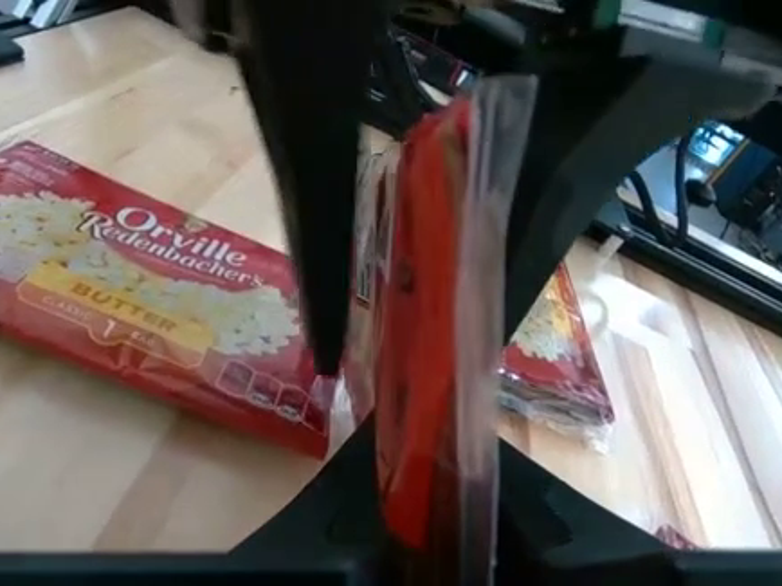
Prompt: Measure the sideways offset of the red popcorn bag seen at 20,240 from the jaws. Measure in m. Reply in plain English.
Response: Maybe 0.129 m left.

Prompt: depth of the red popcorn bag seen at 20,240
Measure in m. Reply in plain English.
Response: That's 0.198 m.

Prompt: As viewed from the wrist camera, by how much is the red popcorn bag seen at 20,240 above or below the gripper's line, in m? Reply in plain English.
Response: 0.014 m up relative to the gripper axis.

